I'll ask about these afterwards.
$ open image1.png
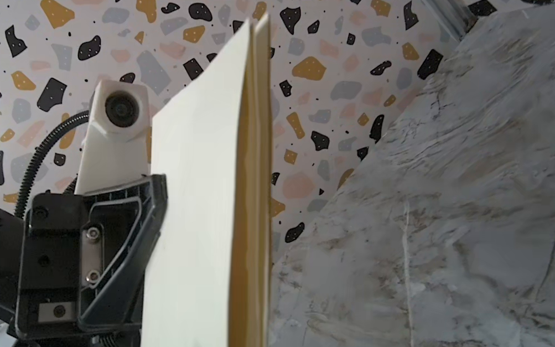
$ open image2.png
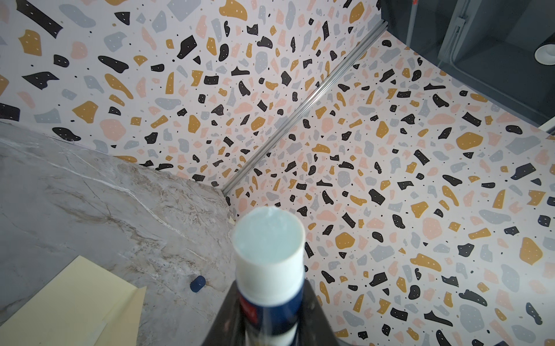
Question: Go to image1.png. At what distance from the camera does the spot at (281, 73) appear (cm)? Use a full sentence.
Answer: Relative to the camera, the spot at (281, 73) sits at a depth of 70.6 cm.

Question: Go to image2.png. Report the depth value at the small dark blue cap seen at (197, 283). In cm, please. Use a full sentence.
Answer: The camera sees the small dark blue cap seen at (197, 283) at a depth of 44.7 cm.

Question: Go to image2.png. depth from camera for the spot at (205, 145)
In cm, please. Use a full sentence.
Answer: The spot at (205, 145) appears at a camera distance of 71.6 cm.

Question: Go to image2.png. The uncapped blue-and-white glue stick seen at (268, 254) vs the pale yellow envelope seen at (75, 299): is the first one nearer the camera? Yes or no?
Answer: yes

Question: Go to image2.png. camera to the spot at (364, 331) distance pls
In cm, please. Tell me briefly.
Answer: The spot at (364, 331) is at a depth of 61.5 cm.

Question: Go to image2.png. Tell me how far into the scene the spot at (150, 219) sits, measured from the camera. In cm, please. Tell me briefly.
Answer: The depth of the spot at (150, 219) is 48.8 cm.

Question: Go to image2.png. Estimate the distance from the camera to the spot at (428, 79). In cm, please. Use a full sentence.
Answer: Looking through the camera, the spot at (428, 79) is about 69.6 cm away.

